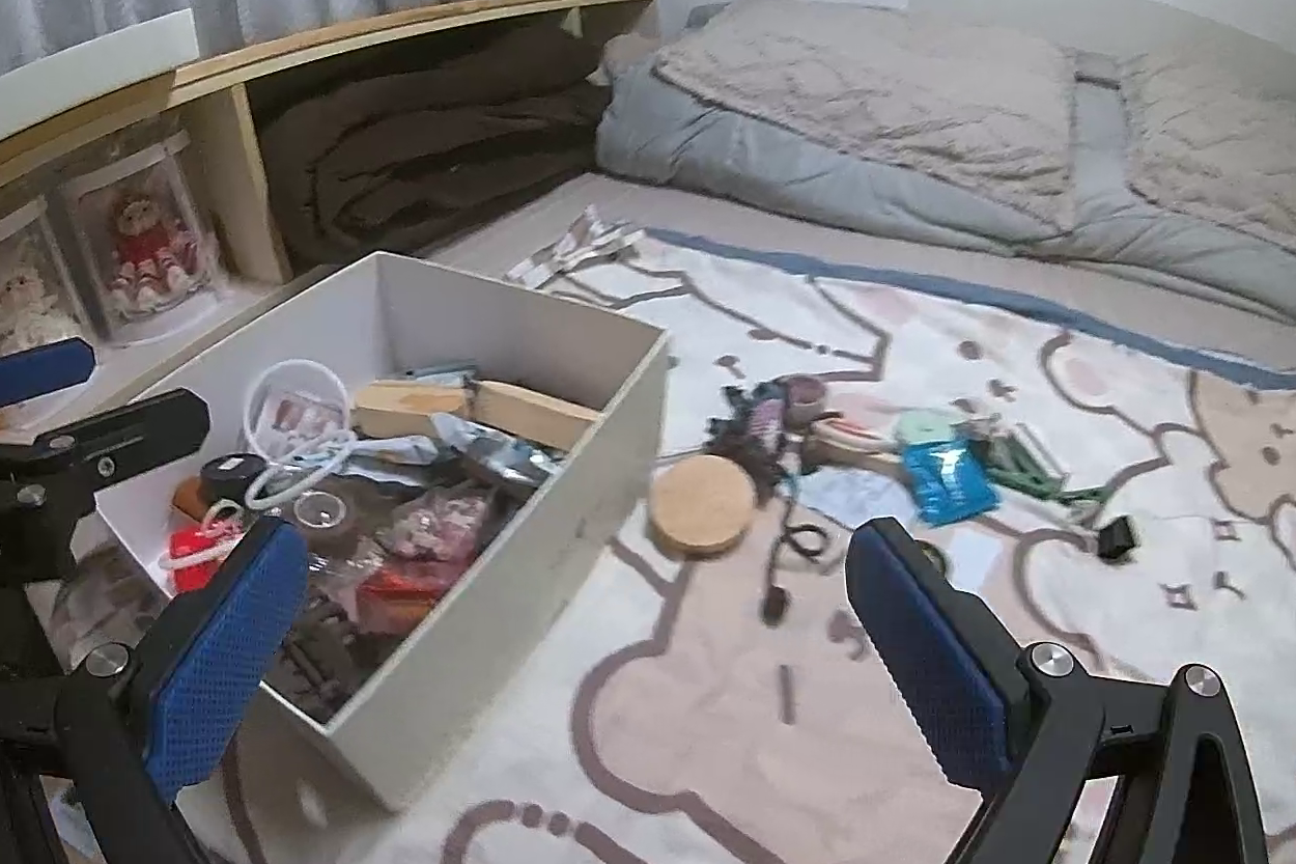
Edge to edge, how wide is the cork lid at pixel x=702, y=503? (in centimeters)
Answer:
7.0
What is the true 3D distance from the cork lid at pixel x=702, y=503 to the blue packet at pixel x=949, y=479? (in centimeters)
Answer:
17.7
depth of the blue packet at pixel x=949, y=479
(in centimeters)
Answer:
38.1
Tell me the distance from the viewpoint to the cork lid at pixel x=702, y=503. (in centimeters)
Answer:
39.6
